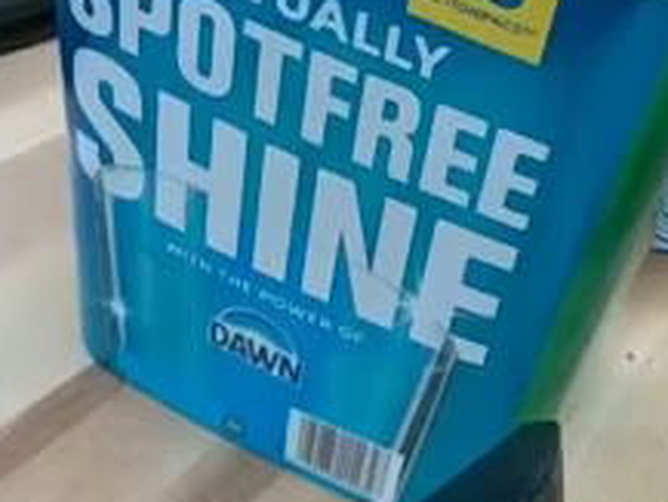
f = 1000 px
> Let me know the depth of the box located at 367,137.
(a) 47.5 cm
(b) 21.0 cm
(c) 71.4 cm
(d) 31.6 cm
b
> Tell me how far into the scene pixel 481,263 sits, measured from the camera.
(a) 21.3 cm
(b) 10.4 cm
a
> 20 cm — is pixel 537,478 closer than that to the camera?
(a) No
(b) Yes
b
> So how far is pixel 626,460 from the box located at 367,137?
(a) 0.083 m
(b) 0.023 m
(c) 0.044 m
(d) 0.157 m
d
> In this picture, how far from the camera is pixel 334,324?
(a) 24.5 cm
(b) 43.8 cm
a
